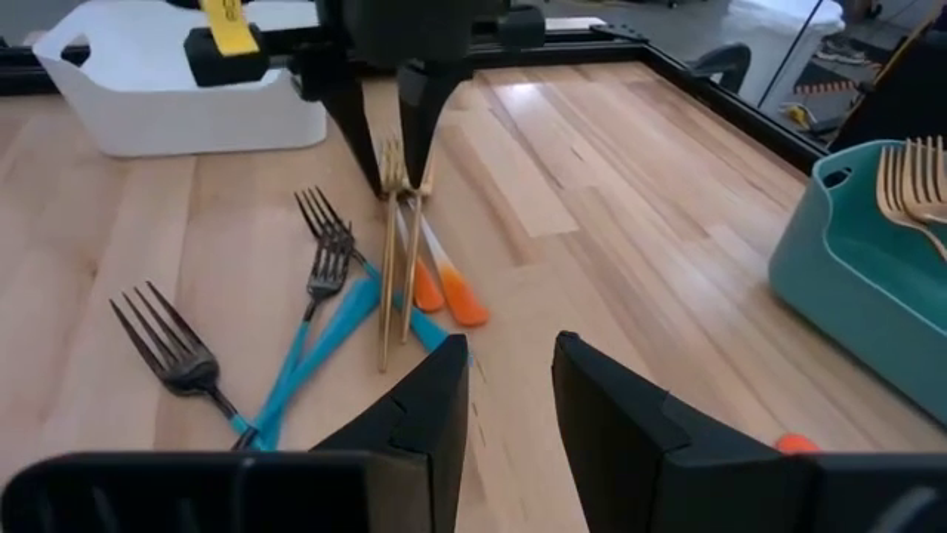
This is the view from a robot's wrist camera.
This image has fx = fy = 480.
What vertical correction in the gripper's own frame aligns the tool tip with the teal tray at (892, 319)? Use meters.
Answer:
0.055 meters down
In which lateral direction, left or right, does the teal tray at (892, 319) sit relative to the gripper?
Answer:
Right
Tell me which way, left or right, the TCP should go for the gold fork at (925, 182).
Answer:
Right
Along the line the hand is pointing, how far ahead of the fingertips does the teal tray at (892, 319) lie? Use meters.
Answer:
0.127 meters
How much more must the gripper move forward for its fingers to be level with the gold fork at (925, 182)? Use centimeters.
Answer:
21.6 centimeters
